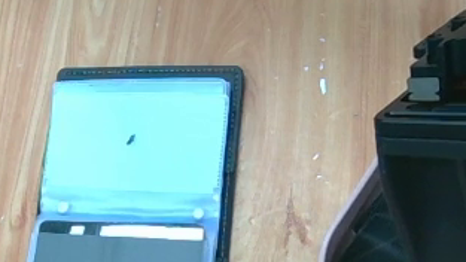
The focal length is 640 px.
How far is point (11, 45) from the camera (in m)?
0.376
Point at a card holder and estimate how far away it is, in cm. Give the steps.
Position in the image: (139, 173)
Edge pixels: (36, 225), (228, 242)
Span in pixels = sqrt((228 - 36)**2 + (242 - 225)**2) = 193 px
Physical span ~ 9.8 cm
Distance from the camera = focal length * physical span / span in pixels = 640 * 9.8 / 193 = 32.5 cm
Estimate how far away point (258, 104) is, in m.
0.331
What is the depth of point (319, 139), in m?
0.318
